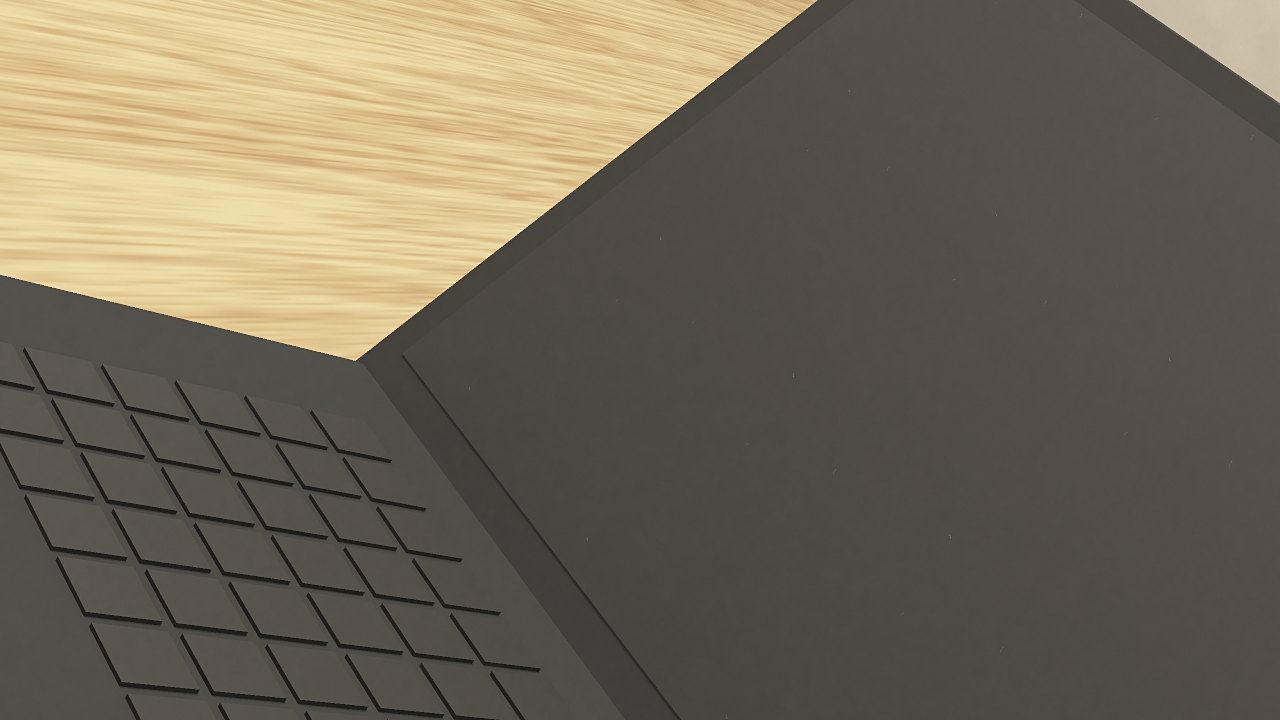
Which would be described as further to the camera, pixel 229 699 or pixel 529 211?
pixel 529 211

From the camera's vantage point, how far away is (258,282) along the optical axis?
0.589 metres

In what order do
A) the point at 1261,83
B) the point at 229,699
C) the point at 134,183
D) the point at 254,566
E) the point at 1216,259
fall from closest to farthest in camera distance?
the point at 229,699 < the point at 254,566 < the point at 1216,259 < the point at 134,183 < the point at 1261,83

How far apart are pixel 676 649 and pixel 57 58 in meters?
0.315

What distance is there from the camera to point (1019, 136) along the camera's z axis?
50.6 centimetres

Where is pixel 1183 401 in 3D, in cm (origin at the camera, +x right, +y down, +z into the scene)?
(11.5, 0.9, 44.7)

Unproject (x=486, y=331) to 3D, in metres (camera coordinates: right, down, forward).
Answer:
(-0.039, -0.007, 0.536)

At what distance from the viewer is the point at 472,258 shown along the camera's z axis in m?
0.711

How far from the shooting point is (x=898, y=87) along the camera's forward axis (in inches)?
20.86

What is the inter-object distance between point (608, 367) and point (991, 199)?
0.100 m

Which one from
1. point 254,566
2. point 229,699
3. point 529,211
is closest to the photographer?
point 229,699

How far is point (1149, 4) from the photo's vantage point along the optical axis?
3.110 m

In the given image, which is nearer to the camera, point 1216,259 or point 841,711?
point 841,711

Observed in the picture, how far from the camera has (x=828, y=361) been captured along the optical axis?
1.605ft

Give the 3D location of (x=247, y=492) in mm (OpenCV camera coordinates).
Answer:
(-84, 28, 449)

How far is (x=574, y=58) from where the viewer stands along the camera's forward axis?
107.9cm

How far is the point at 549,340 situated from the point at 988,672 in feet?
0.497

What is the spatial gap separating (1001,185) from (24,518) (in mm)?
238

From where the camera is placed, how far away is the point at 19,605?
14.51 inches

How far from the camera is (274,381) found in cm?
50.7

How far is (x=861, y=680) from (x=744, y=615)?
0.033 meters

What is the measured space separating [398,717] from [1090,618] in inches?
5.52

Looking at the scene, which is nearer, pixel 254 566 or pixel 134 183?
pixel 254 566
